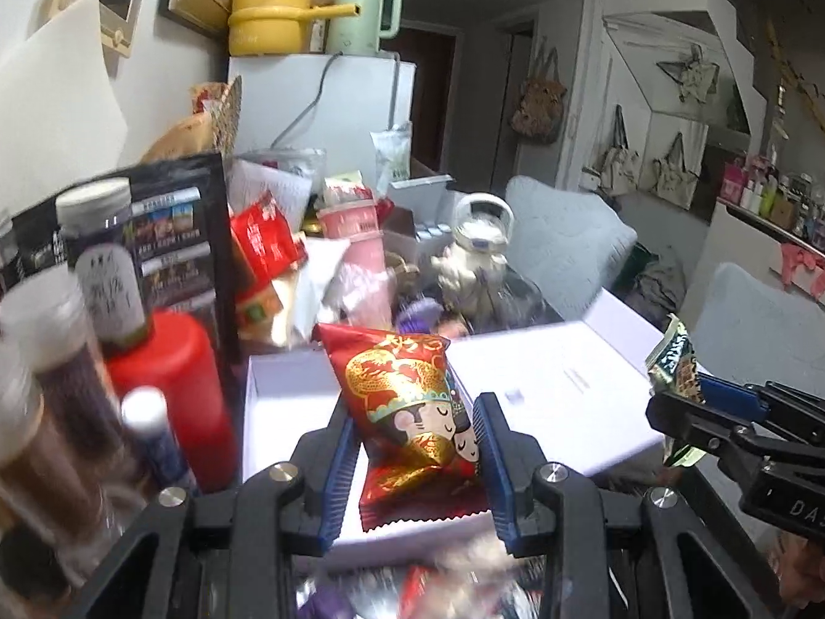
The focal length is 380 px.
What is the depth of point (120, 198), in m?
0.183
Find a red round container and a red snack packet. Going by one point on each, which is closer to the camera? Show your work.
Red round container: pixel (174, 362), depth ≈ 23.1 cm
Red snack packet: pixel (403, 401), depth ≈ 9.8 cm
Comparison: 9.8 < 23.1
Answer: red snack packet
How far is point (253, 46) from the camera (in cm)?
73.8
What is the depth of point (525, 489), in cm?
7.2
